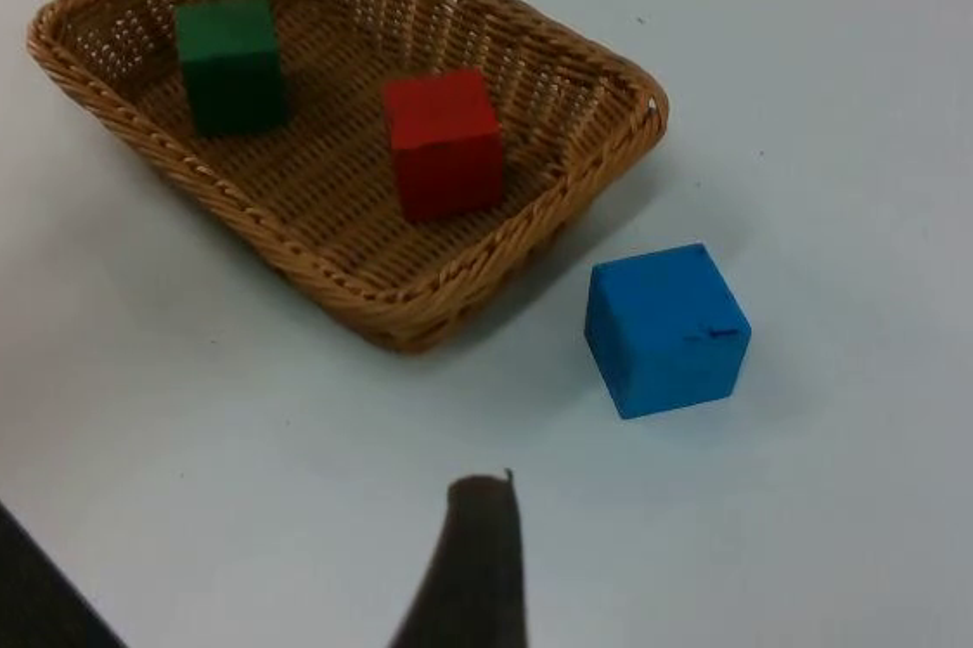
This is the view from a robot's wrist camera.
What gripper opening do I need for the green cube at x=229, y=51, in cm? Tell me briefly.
The green cube at x=229, y=51 measures 4.9 cm across.

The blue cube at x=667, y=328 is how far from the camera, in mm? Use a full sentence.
From the viewpoint of this photo, the blue cube at x=667, y=328 is 417 mm away.

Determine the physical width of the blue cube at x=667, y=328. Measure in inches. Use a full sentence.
The breadth of the blue cube at x=667, y=328 is about 2.6 in.

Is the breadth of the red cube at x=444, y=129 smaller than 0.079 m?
yes

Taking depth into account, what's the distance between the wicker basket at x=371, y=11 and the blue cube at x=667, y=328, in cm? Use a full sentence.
The distance of the wicker basket at x=371, y=11 from the blue cube at x=667, y=328 is about 28.0 cm.

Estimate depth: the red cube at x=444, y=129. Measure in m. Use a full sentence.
From where the picture was taken, the red cube at x=444, y=129 is about 0.482 m away.

